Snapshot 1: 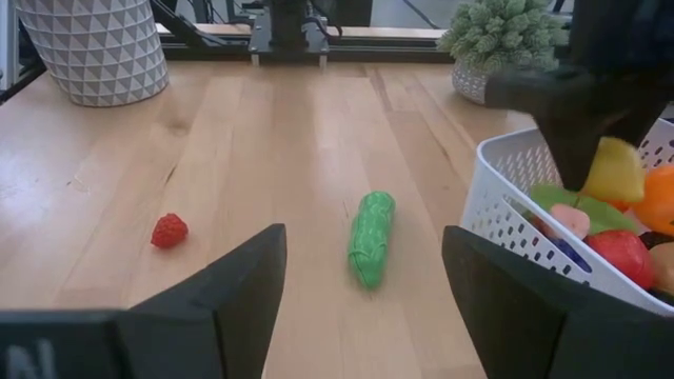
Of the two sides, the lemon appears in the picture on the right.
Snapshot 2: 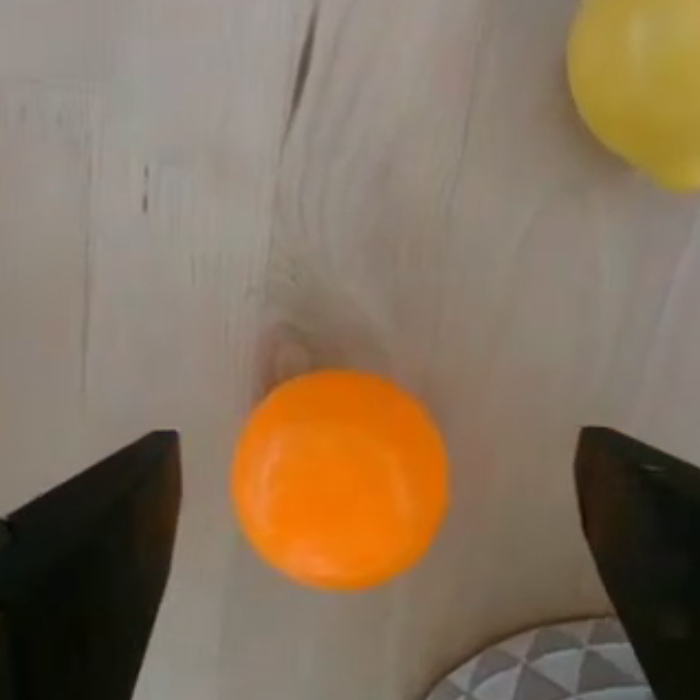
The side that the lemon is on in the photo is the right.
